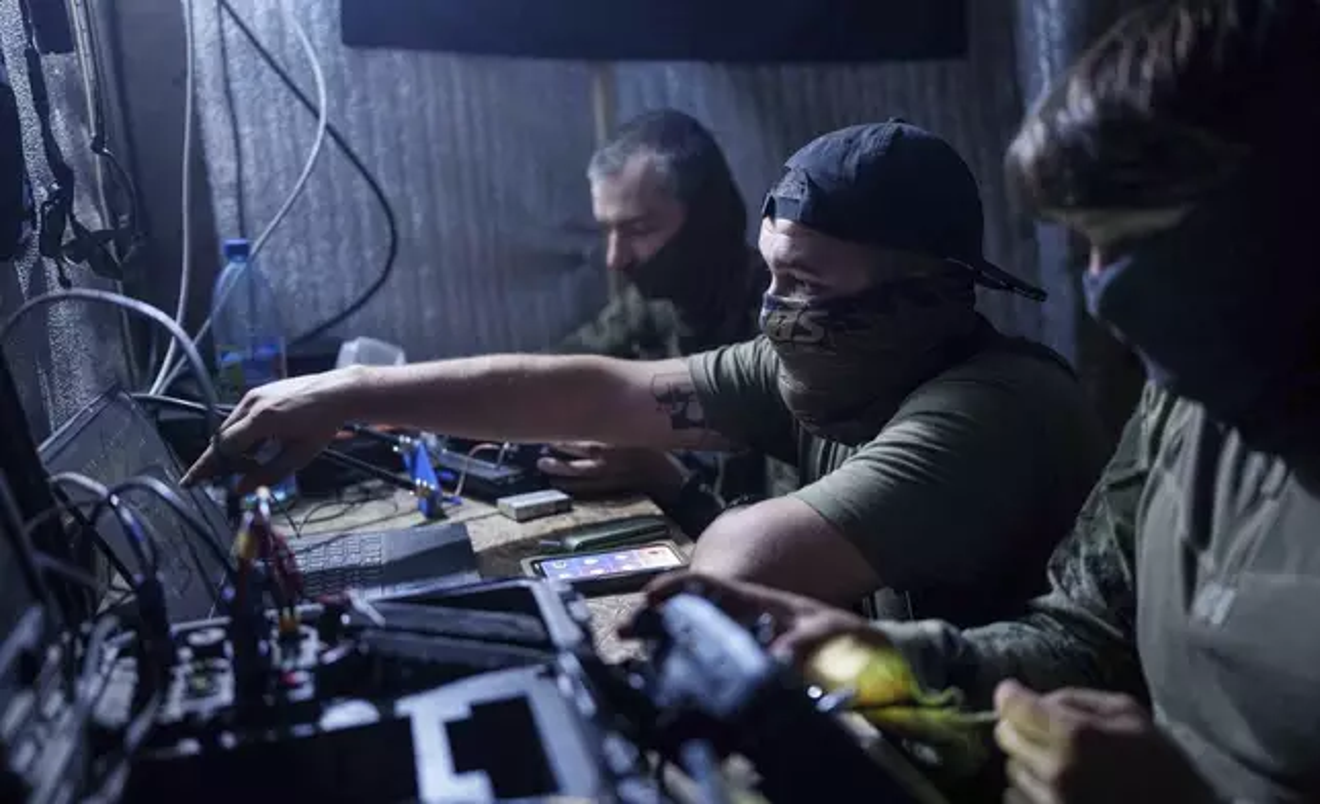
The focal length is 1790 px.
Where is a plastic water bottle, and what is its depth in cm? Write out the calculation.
Pixel: (246, 337)
Endpoints: (232, 240), (279, 505)
Span in the image = sqrt((279 - 232)^2 + (505 - 240)^2) = 269 px
Real span ≈ 35.2 cm
Depth = focal length * real span / span in the image = 1790 * 35.2 / 269 = 234.2 cm
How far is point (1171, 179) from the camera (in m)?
1.18
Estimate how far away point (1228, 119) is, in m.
1.17
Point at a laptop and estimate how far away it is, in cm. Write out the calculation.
Pixel: (195, 565)
Endpoints: (39, 454), (474, 581)
Span in the image = sqrt((474 - 39)^2 + (581 - 454)^2) = 453 px
Real span ≈ 40.5 cm
Depth = focal length * real span / span in the image = 1790 * 40.5 / 453 = 160.0 cm
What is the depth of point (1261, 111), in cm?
116.3
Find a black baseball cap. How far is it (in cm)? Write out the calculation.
Pixel: (890, 197)
Endpoints: (790, 156), (1044, 292)
Span in the image = sqrt((1044 - 790)^2 + (292 - 156)^2) = 288 px
Real span ≈ 24.7 cm
Depth = focal length * real span / span in the image = 1790 * 24.7 / 288 = 153.5 cm
